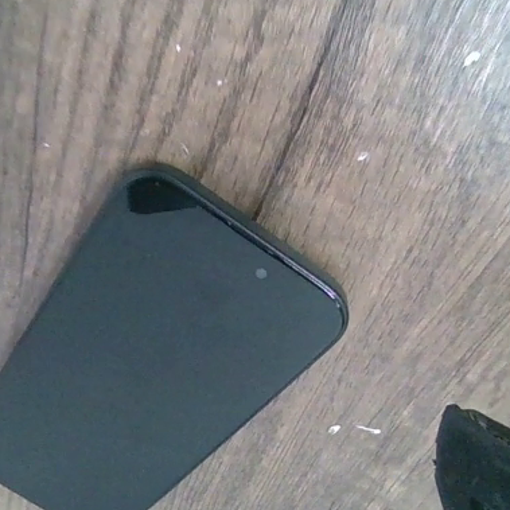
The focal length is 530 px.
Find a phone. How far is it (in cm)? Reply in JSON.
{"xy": [180, 316], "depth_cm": 14.6}
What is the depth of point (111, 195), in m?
0.134
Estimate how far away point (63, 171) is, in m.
0.143
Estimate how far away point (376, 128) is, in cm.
12.3
